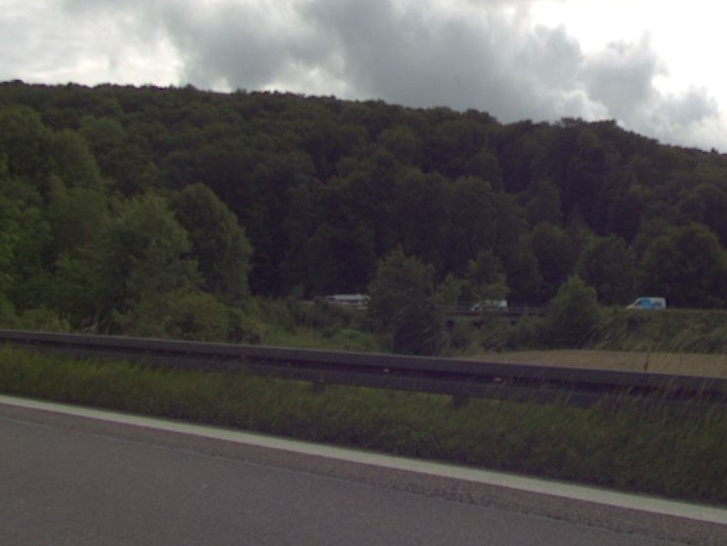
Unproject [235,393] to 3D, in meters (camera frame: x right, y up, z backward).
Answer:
(-1.23, -1.15, -10.42)

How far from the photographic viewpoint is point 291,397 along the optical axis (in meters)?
9.97

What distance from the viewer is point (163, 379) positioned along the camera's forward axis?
11.5m

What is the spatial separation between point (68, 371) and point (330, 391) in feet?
13.2

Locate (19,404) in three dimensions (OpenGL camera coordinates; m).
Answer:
(-3.82, -1.43, -12.22)

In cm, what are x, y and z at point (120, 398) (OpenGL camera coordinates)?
(-259, -133, -1171)

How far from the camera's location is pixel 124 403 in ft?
37.8

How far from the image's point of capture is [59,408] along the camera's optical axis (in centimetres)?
1171

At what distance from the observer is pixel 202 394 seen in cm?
1066

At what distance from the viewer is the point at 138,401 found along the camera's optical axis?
448 inches

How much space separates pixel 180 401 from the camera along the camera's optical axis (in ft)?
35.7

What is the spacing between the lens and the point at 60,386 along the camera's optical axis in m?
12.6

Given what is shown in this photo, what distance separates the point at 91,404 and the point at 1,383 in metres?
2.26

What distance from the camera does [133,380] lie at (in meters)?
11.7
